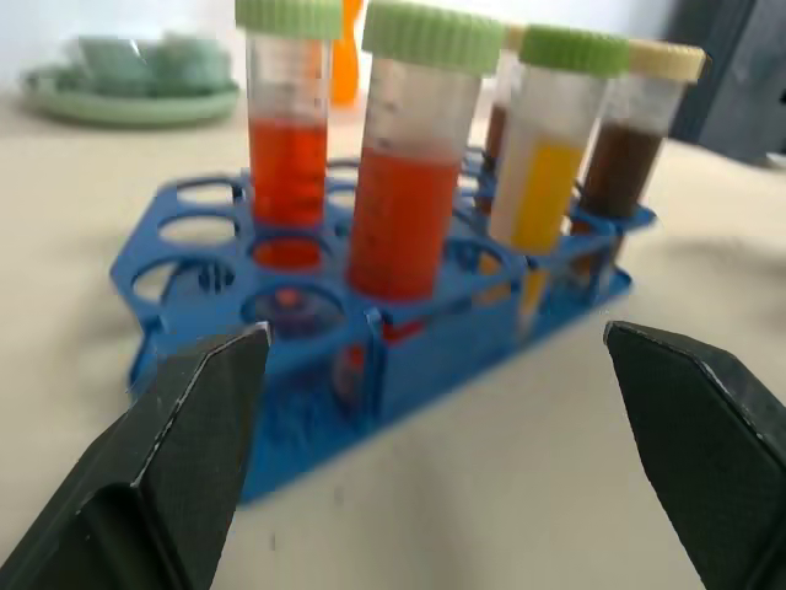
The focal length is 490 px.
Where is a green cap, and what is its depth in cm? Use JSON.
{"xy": [413, 33], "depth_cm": 12.0}
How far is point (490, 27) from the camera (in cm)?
12.2
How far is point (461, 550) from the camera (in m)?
0.12
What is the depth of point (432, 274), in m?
0.16
